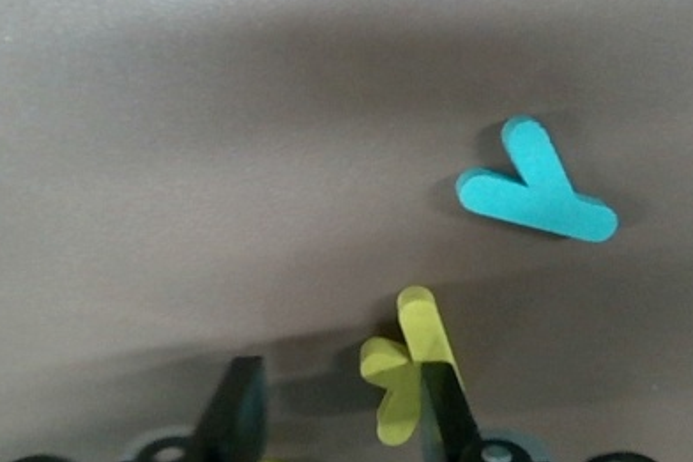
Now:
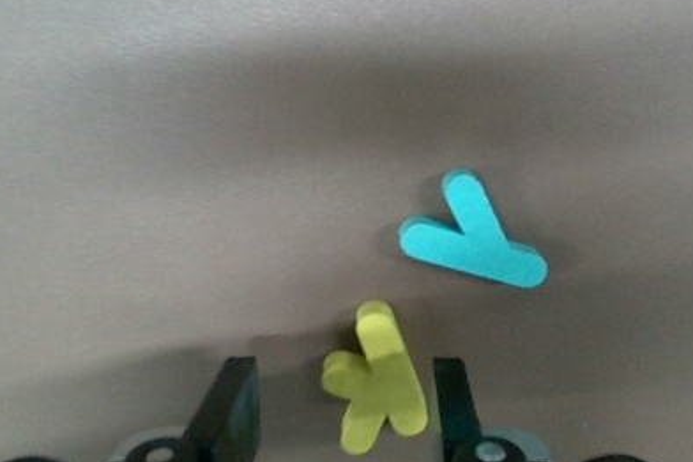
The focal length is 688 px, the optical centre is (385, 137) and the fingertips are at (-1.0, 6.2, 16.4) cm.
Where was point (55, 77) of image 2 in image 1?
[47, 52]
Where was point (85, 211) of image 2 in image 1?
[97, 187]
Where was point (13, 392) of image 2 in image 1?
[26, 384]
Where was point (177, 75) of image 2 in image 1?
[178, 47]
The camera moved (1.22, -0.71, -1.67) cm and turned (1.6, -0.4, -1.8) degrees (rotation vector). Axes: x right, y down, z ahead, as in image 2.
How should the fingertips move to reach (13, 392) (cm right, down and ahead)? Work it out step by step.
Match in image 1: (26, 384)
Lens distortion: small, but the parallax is too slight for a reliable depth
Depth ~ 16.7 cm
Right of the camera ~ -9.2 cm
Down from the camera ~ 6.3 cm
Offset = (right, down, depth) - fingertips = (-9.2, 6.3, 16.7) - (-1.0, 6.2, 16.4) = (-8.2, 0.1, 0.3) cm
If I closed now, would that point be between the fingertips? no
